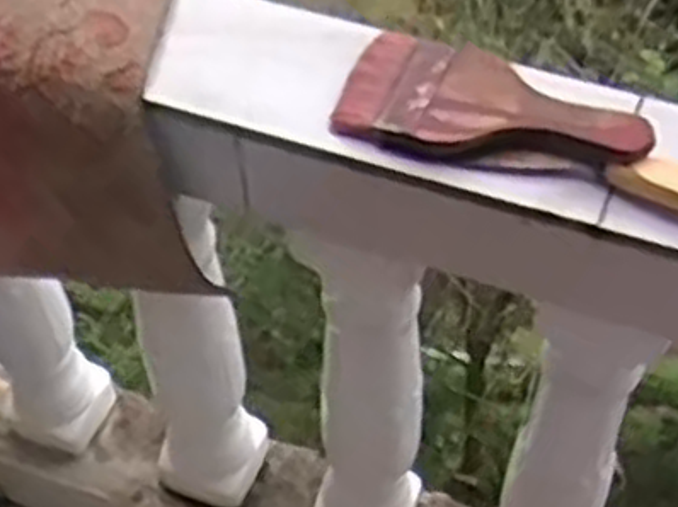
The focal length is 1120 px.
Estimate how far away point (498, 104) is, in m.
0.691
